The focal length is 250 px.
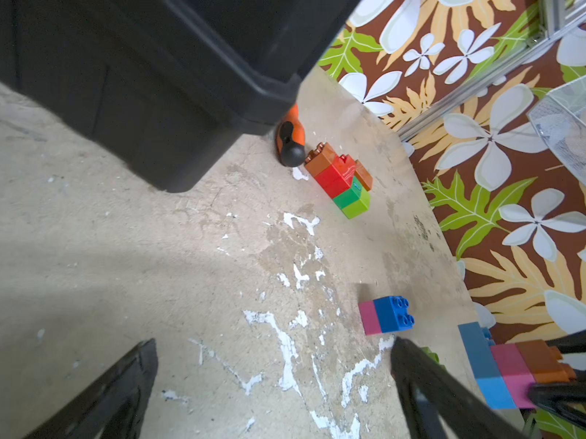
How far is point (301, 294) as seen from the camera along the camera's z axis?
23.0cm

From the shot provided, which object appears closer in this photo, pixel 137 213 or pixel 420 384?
pixel 420 384

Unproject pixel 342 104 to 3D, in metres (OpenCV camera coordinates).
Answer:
(0.106, -0.236, 0.544)

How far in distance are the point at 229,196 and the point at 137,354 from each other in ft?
0.49

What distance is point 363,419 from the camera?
0.22 meters

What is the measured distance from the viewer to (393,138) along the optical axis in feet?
2.44

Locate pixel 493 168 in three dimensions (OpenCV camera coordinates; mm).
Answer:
(529, -129, 689)

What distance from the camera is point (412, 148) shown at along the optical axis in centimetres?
85.2

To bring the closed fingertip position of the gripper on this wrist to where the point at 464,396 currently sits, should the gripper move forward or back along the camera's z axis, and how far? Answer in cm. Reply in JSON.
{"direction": "back", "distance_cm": 2.5}

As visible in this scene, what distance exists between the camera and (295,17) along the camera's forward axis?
3.40 inches

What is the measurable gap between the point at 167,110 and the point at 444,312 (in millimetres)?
520

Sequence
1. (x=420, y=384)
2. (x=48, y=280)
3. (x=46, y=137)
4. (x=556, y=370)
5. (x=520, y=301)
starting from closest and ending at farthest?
(x=420, y=384) < (x=48, y=280) < (x=46, y=137) < (x=556, y=370) < (x=520, y=301)

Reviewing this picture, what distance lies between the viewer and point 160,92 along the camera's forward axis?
0.11 m

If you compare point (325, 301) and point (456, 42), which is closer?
point (325, 301)

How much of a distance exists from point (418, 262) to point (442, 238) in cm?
24.8

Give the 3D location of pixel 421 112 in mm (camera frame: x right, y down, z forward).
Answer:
(408, -322, 814)

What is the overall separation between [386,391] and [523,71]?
0.83m

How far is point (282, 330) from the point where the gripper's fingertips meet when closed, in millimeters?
111

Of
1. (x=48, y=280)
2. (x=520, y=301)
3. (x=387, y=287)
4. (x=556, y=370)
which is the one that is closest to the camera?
(x=48, y=280)

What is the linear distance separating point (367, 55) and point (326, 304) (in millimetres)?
587

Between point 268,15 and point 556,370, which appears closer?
point 268,15

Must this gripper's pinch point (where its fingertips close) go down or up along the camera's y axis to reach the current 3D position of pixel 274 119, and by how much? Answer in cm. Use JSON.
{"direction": "up", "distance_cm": 9.4}

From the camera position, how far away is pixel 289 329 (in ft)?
0.67

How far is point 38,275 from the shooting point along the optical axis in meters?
0.11

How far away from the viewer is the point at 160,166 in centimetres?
14.9

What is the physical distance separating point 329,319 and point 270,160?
0.17 meters

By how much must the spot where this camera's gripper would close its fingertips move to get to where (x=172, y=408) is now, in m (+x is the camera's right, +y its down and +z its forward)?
(-0.059, 0.047, 0.034)
